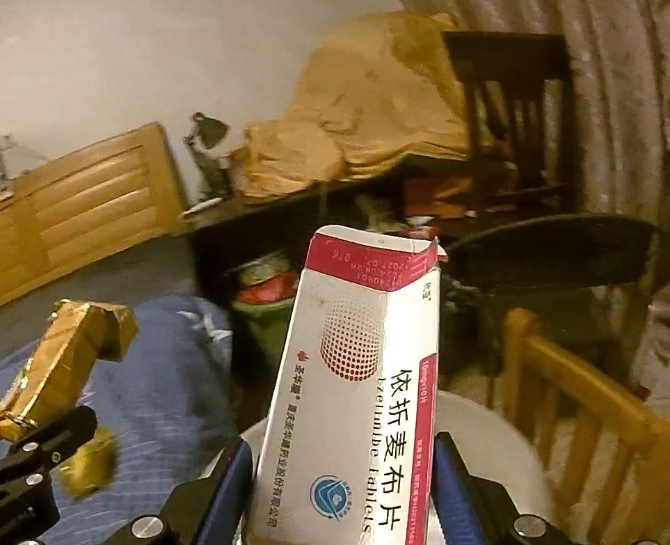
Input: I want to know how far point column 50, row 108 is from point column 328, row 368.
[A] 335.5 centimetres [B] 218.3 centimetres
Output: B
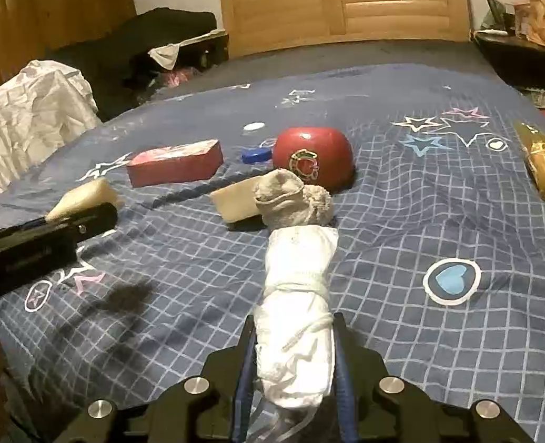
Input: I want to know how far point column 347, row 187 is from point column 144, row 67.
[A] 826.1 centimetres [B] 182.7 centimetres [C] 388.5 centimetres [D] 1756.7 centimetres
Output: B
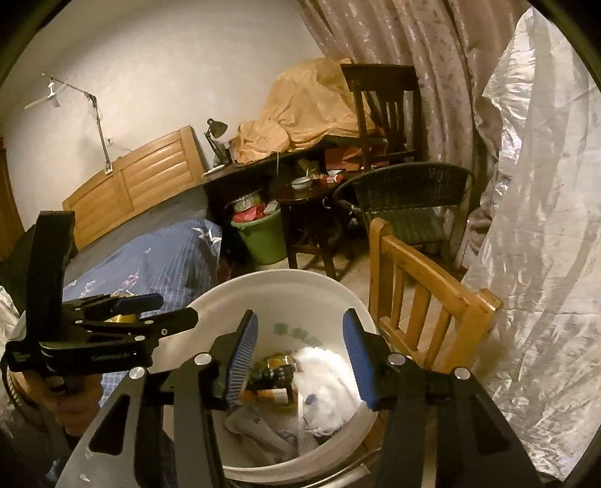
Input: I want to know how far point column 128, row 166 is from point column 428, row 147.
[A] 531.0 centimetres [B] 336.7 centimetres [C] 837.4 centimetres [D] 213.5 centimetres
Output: D
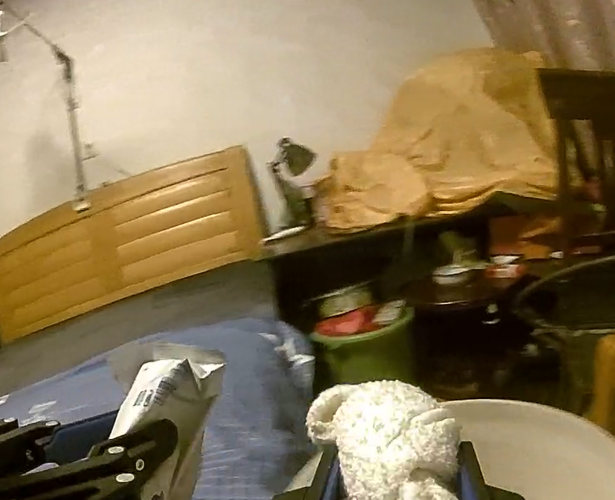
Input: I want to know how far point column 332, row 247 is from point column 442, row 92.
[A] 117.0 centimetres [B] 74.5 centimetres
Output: B
